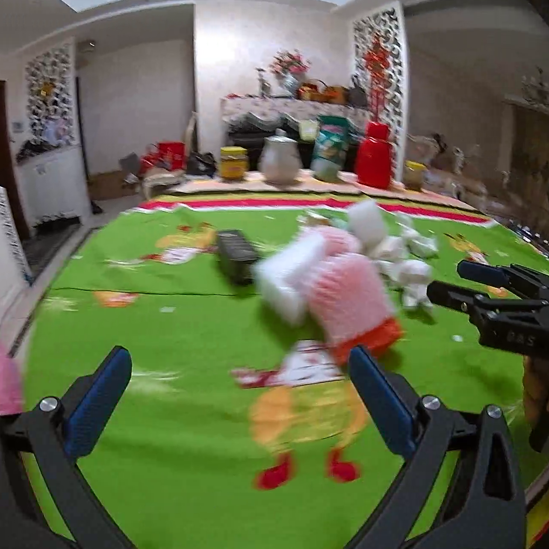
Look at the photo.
Looking at the yellow jar seen at <232, 156>, how wide is it?
=> Looks like 8.7 centimeters.
